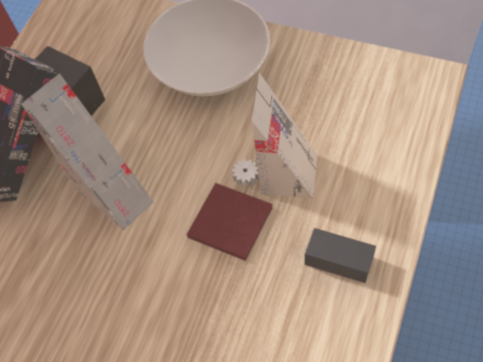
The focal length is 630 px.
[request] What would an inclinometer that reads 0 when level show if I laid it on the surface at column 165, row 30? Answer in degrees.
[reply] 55
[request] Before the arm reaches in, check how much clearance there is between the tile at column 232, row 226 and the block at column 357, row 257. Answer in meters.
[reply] 0.057
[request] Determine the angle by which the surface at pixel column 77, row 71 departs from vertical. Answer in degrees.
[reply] 89
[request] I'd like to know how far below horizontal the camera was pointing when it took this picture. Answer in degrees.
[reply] 58
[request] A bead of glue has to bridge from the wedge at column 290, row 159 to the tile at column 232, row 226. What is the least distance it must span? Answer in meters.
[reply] 0.011
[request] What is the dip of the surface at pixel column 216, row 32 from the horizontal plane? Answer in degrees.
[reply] 34
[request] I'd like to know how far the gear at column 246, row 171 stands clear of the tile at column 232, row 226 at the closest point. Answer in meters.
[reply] 0.011
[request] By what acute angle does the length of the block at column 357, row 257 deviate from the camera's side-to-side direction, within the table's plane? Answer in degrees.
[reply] 21
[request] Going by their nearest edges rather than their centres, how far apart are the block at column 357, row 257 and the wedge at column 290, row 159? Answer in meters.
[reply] 0.051
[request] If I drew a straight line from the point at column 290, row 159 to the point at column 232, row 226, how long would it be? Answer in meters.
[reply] 0.096
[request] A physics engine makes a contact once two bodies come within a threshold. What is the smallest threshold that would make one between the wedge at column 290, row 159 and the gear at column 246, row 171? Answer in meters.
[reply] 0.005
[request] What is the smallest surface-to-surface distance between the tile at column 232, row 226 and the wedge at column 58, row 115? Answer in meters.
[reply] 0.056
